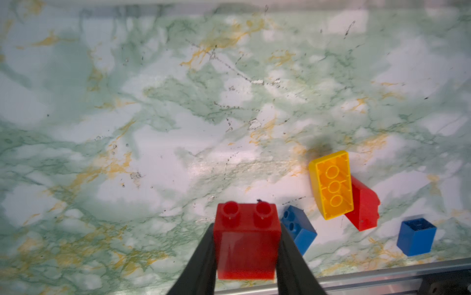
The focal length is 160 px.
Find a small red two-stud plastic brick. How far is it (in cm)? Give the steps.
Location: (247, 228)
Edges: (246, 279), (247, 203)
Apparent size = sqrt((247 - 246)^2 + (279 - 203)^2) = 76 px
Real size ≈ 3.8 cm
Depth = focal length * real size / apparent size = 160 * 3.8 / 76 = 8.0 cm
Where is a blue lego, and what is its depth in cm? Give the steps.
Location: (417, 230)
Edges: (411, 255), (421, 218)
Apparent size = sqrt((421 - 411)^2 + (255 - 218)^2) = 38 px
Real size ≈ 4.7 cm
Depth = focal length * real size / apparent size = 160 * 4.7 / 38 = 19.8 cm
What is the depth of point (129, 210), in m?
0.165
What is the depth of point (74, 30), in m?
0.121
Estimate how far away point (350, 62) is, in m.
0.151
